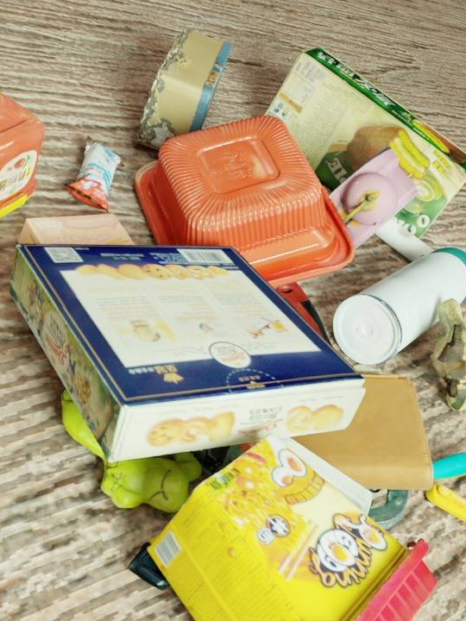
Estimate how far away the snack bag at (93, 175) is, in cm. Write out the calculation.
Edges: (108, 148), (84, 203)
Physical size ≈ 5.5 cm
Size in the image = √((108 − 84)² + (203 − 148)²) = 60 px
Focal length ≈ 790 px
Depth = focal length × physical size ÷ size in the image = 790 × 5.5 ÷ 60 = 72.4 cm
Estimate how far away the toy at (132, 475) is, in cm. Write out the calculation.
Edges: (61, 407), (200, 476)
Physical size ≈ 10.2 cm
Size in the image = √((200 − 61)² + (476 − 407)²) = 155 px
Depth = focal length × physical size ÷ size in the image = 790 × 10.2 ÷ 155 = 52.0 cm
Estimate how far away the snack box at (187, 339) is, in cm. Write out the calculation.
Edges: (59, 379), (364, 379)
Physical size ≈ 20.5 cm
Size in the image = 364 − 59 = 305 px
Depth = focal length × physical size ÷ size in the image = 790 × 20.5 ÷ 305 = 53.1 cm
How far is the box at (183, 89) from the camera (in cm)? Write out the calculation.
Edges: (199, 32), (154, 149)
Physical size ≈ 13.6 cm
Size in the image = √((199 − 154)² + (149 − 32)²) = 125 px
Depth = focal length × physical size ÷ size in the image = 790 × 13.6 ÷ 125 = 86.0 cm
